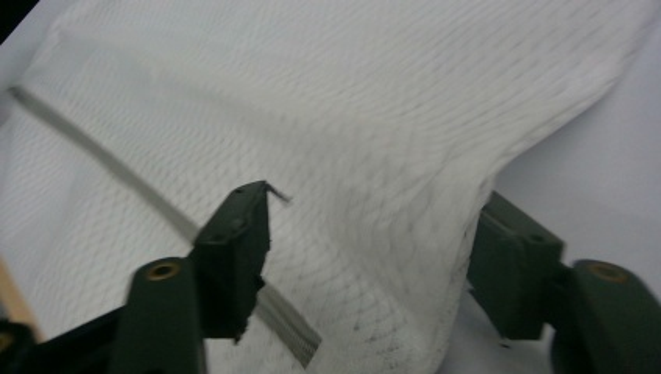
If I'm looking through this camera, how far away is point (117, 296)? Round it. Approximately 7 inches.
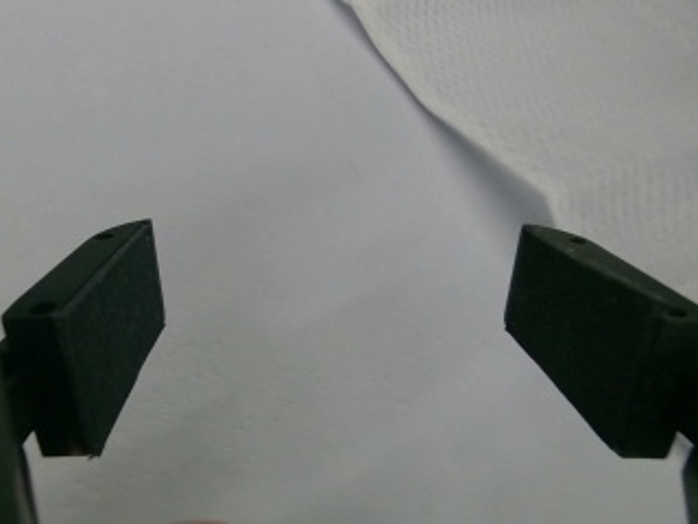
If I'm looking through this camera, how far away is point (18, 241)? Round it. Approximately 6 inches.
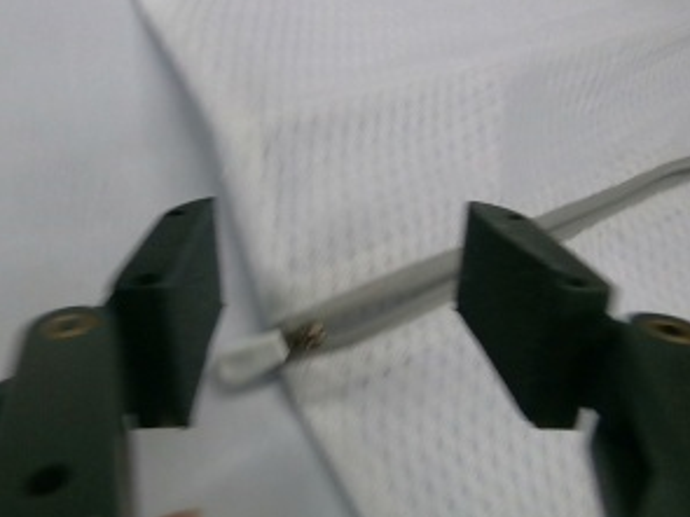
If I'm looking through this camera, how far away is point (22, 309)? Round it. Approximately 5 inches.
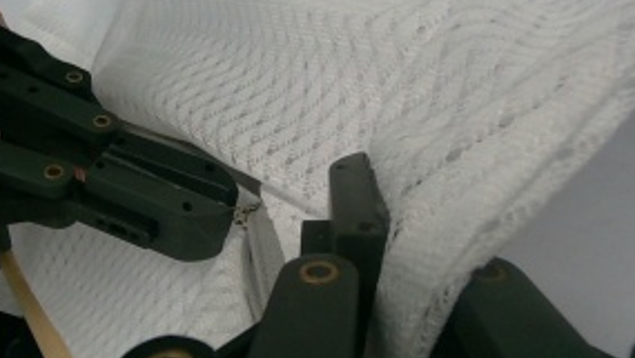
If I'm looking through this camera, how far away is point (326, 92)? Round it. Approximately 6 inches.
